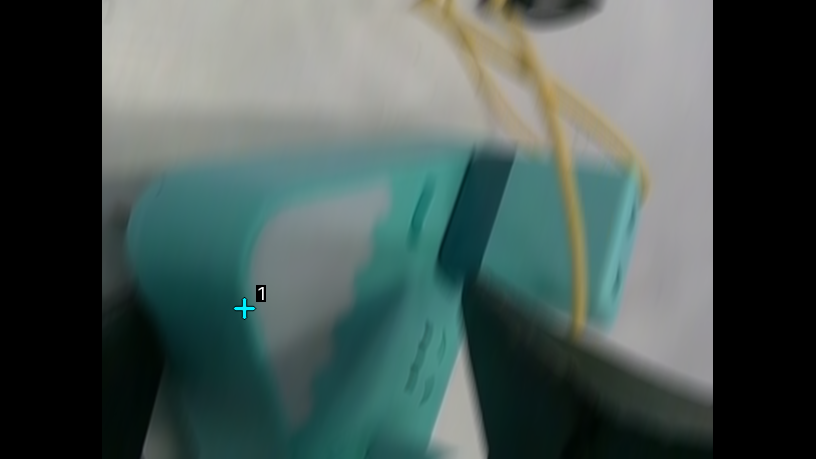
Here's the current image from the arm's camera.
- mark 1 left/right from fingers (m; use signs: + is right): -0.010
